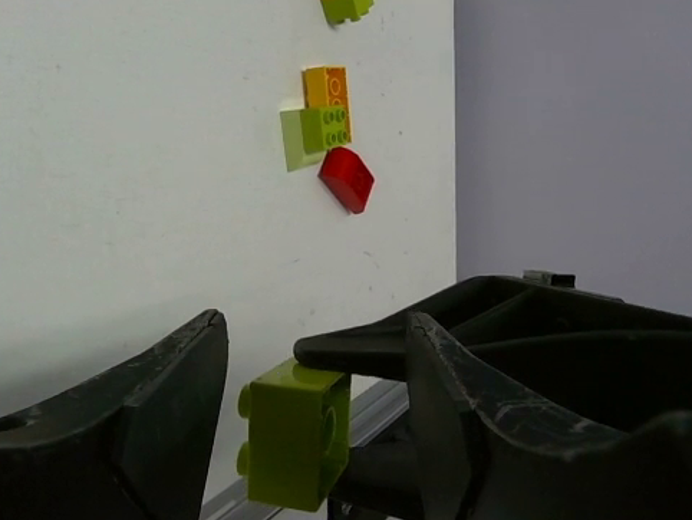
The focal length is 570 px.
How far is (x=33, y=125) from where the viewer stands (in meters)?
0.278

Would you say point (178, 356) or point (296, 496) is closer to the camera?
point (178, 356)

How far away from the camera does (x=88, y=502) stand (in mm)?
66

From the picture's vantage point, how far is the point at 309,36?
0.463 m

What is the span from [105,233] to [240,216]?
0.366 ft

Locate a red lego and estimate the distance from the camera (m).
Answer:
(346, 181), 0.489 m

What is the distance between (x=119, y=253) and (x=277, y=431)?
0.724 ft

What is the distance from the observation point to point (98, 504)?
69 mm

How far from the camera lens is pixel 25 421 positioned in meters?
0.076

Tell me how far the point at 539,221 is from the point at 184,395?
72.0 cm

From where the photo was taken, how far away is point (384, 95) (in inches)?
22.56

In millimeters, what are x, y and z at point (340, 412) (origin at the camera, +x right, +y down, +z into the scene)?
(-1, 44, 162)

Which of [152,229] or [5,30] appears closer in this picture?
[5,30]

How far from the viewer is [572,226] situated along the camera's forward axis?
73.9cm

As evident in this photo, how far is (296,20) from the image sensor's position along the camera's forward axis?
1.465 ft

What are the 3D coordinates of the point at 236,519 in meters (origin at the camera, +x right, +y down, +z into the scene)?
(-0.084, 0.198, 0.427)

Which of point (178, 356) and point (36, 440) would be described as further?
point (178, 356)

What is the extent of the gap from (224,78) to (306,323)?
0.700 ft
